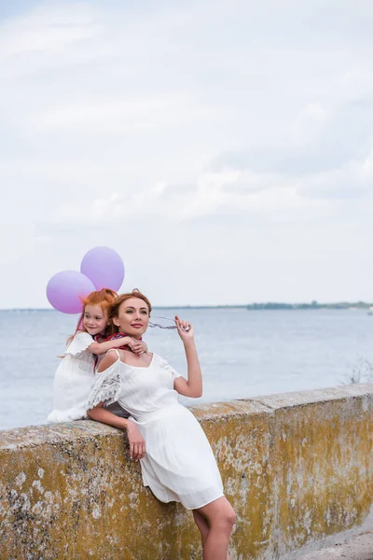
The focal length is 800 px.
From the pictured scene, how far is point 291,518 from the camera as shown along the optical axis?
13.5 ft

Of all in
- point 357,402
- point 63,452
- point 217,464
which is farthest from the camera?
point 357,402

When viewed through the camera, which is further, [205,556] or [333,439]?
[333,439]

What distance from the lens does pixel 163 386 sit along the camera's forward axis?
355 centimetres

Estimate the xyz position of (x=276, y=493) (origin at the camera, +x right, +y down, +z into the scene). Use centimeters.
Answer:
(46, 108, 405)

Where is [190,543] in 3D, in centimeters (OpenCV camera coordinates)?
(2, 121, 365)

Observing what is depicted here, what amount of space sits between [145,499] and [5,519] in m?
0.72

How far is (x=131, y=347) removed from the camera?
3586 millimetres

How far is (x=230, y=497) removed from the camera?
381 centimetres

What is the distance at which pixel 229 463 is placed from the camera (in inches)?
150

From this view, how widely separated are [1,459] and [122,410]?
76 cm

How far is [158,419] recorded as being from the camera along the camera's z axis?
136 inches

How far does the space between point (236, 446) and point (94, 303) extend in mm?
973

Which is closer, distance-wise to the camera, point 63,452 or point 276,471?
point 63,452

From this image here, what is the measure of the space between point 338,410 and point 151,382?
136 cm

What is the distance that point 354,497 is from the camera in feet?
14.8

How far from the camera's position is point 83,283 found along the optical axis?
155 inches

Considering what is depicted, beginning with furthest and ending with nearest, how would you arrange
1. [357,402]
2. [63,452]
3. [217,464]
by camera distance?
[357,402]
[217,464]
[63,452]

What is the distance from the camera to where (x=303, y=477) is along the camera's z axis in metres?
4.20

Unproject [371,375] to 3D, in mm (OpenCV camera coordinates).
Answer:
(3903, 2015, 16797)

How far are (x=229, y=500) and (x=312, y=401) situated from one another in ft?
2.52

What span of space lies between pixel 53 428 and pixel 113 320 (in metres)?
0.69

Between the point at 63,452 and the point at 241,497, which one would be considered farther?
the point at 241,497
